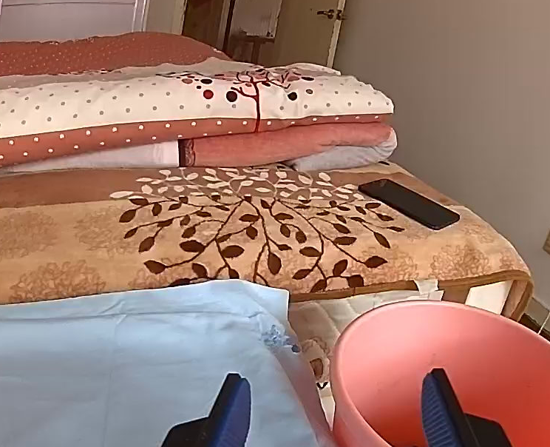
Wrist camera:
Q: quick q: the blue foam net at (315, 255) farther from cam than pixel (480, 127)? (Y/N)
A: blue foam net not visible
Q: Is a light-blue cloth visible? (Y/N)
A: Y
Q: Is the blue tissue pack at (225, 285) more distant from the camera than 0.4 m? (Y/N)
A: not found
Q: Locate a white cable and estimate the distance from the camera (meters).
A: white cable not found
